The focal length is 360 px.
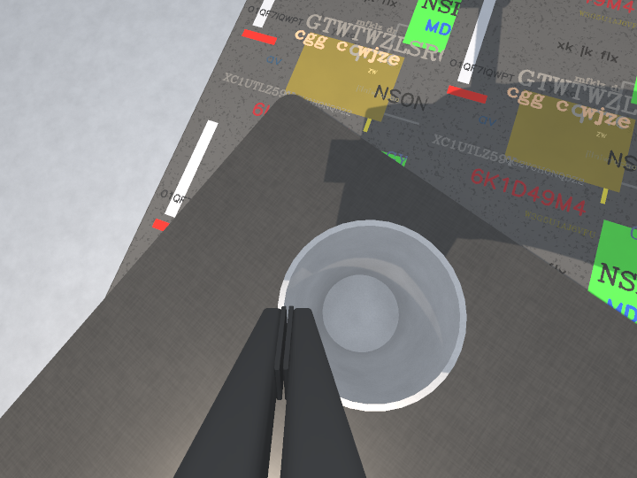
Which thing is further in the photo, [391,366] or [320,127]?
[320,127]

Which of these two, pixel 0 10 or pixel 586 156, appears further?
pixel 0 10

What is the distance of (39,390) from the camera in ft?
0.911

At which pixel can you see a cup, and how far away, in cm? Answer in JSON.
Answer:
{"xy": [379, 311], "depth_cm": 27.0}

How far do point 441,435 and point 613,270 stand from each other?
0.178 metres

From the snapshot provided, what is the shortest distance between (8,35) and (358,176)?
1668 mm

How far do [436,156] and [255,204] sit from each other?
0.512 ft

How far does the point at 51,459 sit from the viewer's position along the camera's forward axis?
10.49 inches

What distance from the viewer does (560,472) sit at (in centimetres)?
24.3

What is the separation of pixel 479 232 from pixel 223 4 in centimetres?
135.6

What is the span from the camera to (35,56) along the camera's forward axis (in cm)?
126.8

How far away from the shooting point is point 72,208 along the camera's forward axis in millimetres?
1134

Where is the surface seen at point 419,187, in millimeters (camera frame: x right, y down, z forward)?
(82, -42, 292)

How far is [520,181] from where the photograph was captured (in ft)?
0.950

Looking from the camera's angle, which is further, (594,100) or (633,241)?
(594,100)

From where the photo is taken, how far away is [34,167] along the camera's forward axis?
46.22 inches

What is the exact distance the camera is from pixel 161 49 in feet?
4.065

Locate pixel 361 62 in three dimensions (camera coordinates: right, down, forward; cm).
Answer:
(3.8, -15.8, 32.2)
